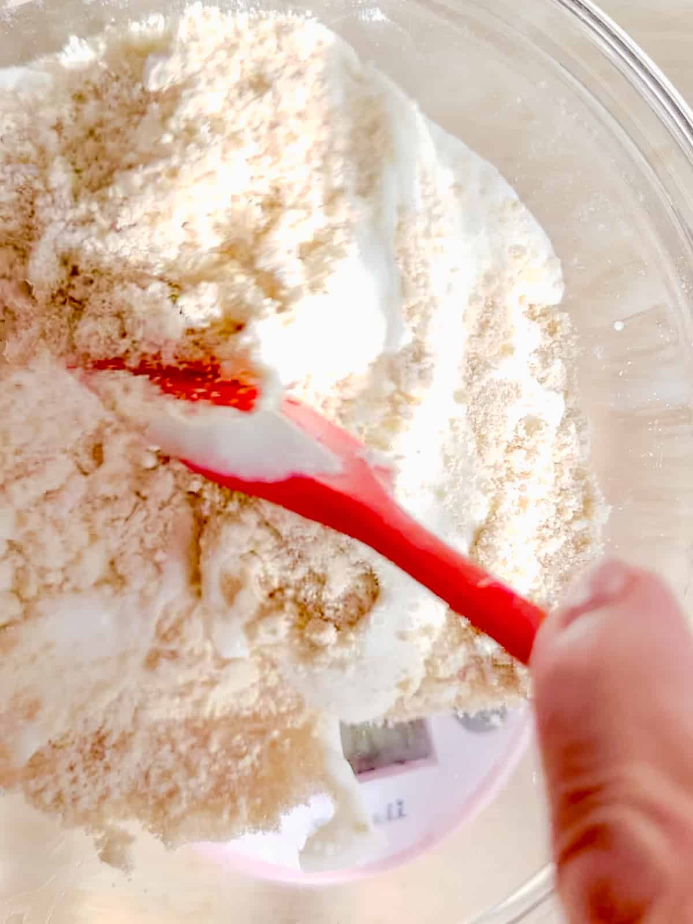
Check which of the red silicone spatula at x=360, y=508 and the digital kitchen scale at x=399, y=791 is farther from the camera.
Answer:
The digital kitchen scale.
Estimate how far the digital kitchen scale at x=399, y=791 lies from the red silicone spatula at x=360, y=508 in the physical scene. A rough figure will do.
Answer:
120 mm.
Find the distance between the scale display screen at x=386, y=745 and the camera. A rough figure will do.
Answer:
415 mm.
